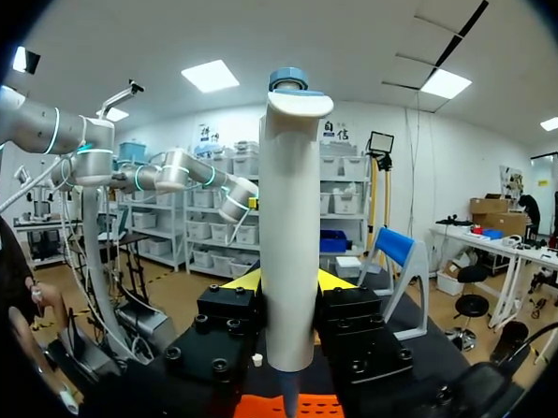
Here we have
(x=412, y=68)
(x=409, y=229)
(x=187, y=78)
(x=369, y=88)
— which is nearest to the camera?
(x=412, y=68)

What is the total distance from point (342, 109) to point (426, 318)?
2.89 metres

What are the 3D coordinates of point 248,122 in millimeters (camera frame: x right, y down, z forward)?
(-486, -1342, 2833)

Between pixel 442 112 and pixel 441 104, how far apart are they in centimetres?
34.3

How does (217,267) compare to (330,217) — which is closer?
(330,217)

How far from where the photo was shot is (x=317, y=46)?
1.46 meters

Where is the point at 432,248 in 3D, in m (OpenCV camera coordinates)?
(2.321, 0.643, 2.313)

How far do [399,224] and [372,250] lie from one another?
2.29m

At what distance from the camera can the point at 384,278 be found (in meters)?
0.78

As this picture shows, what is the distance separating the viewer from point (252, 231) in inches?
91.73

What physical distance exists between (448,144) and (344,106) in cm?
193.2

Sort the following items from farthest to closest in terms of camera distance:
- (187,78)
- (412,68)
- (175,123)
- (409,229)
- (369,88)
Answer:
(175,123) → (409,229) → (369,88) → (187,78) → (412,68)

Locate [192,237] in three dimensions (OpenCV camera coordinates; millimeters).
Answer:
(-1174, 400, 2480)

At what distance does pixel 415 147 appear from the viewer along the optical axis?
7.740ft

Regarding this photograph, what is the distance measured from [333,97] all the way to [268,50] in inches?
51.45

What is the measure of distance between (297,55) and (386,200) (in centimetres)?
197.3

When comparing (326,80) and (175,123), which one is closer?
(326,80)

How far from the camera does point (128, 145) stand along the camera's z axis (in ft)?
8.47

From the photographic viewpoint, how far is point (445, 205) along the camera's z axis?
2.29 m

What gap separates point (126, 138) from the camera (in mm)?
3407

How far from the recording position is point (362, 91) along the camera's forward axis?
2.20 meters

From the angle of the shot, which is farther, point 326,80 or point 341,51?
point 326,80

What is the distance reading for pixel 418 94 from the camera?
6.326 ft
